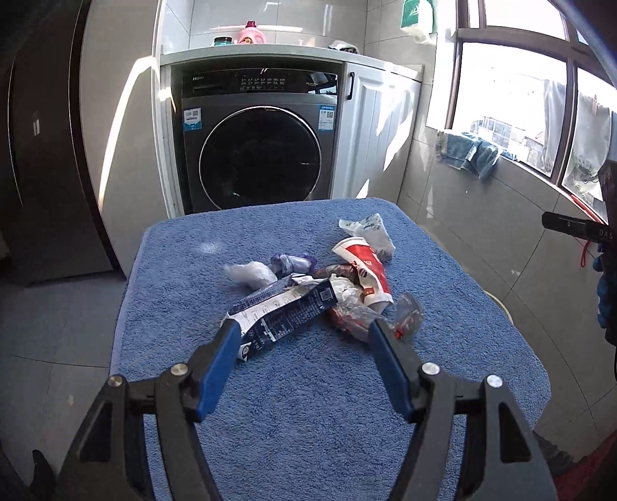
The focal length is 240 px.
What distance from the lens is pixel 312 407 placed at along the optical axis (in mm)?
194

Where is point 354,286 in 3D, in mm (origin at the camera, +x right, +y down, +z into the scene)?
(62, 48, 312)

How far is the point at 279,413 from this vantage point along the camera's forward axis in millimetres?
188

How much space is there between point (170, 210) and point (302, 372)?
0.852m

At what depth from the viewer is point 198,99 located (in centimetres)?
65.3

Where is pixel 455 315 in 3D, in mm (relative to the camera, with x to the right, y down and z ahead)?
(224, 96, 300)

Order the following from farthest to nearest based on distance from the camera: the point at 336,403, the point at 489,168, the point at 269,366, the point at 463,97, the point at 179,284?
the point at 463,97, the point at 489,168, the point at 179,284, the point at 269,366, the point at 336,403

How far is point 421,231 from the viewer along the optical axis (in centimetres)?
49.1

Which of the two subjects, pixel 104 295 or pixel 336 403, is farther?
pixel 104 295

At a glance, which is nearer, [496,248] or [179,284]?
[179,284]

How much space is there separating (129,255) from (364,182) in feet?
3.766

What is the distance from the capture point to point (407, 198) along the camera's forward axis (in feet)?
3.757

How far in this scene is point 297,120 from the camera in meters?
0.790

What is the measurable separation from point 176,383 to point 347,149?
105.8cm

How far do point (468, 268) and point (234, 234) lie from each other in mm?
891

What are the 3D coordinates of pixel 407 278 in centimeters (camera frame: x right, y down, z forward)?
(16.1, 4.4, 36.2)

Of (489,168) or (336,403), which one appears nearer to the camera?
(336,403)

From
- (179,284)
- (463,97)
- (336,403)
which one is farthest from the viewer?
(463,97)

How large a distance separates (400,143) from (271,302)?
1.076 metres

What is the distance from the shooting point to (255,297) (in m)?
0.267

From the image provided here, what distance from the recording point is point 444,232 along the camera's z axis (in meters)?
0.934

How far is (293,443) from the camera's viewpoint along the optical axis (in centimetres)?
16.3

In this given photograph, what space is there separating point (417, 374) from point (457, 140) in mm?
1010
